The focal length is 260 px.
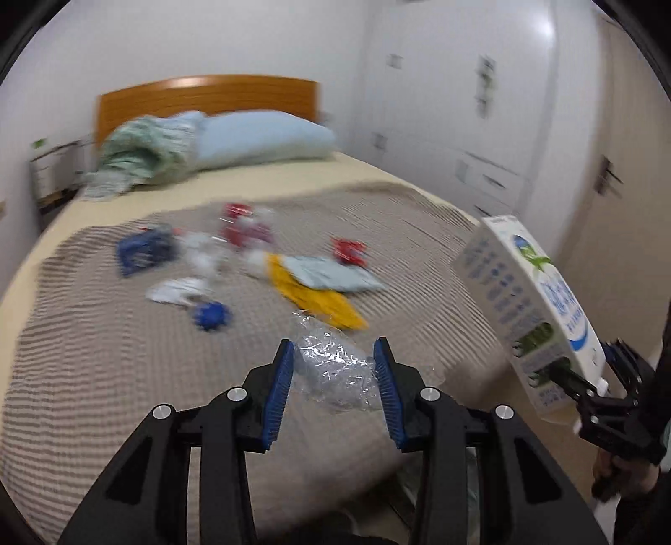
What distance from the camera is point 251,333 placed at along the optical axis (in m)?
0.34

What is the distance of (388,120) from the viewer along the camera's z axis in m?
1.80

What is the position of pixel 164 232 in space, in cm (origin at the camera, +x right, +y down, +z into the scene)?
(-32.0, -9.4, 41.5)

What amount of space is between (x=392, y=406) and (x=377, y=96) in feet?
7.94

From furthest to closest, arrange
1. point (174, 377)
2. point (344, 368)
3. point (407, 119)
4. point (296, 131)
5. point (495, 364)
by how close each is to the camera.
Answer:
point (407, 119)
point (296, 131)
point (495, 364)
point (174, 377)
point (344, 368)

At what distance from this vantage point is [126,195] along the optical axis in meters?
0.79

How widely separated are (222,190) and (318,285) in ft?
2.28

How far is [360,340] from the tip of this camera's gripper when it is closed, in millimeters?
244

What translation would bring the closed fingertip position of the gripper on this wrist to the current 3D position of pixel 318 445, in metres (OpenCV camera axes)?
(-0.013, 0.139, 0.105)

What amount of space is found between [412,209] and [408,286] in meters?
0.52

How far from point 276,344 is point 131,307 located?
261 millimetres

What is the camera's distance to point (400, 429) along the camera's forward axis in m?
0.07

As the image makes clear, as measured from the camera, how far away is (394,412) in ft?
0.25

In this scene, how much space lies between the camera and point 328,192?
927 millimetres

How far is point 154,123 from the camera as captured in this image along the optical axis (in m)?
0.75

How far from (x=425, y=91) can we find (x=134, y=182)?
188.1cm

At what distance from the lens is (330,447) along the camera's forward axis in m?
0.23

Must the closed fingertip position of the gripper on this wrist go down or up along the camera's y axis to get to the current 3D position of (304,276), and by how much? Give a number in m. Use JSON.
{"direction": "up", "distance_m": 0.043}

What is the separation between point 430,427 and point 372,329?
0.33 meters

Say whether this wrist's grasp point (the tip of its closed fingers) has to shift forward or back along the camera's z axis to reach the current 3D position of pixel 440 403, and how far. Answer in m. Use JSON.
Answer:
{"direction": "back", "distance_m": 0.063}

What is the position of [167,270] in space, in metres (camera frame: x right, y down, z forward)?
(-0.316, -0.021, 0.424)

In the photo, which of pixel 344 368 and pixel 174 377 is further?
pixel 174 377

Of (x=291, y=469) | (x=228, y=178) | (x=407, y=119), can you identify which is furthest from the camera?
(x=407, y=119)

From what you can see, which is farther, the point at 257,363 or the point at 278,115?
the point at 278,115

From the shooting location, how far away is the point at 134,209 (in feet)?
2.23

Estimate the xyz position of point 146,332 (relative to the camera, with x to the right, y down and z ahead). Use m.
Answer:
(-0.271, 0.075, 0.304)

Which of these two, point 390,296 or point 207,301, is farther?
point 390,296
